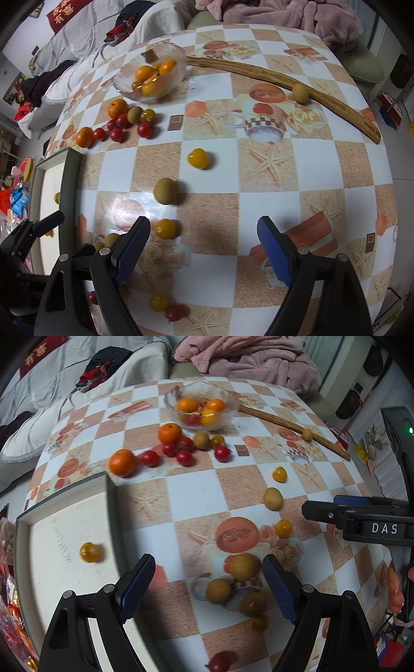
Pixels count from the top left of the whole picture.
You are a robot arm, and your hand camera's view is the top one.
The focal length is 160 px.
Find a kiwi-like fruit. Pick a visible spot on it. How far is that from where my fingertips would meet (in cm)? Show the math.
Where the fingertips would meet: at (204, 220), depth ≈ 12.9 cm
Kiwi-like fruit: at (165, 191), depth ≈ 15.7 cm
Ahead = object depth - fingertip depth = 15.7 - 12.9 = 2.8 cm
Right of the fingertips ≈ -3.9 cm
Down from the fingertips ≈ -2.2 cm
Total distance = √(ahead² + right² + down²) = √(2.8² + (-3.9)² + (-2.2)²) = 5.3 cm
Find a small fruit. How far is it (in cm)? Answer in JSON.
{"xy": [300, 93], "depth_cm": 15.7}
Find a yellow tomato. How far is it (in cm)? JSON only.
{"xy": [165, 228], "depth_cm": 14.9}
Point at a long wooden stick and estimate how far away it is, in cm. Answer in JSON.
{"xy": [279, 77], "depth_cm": 18.0}
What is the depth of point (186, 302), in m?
0.14
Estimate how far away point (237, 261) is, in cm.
14.0
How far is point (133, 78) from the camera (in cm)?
23.1
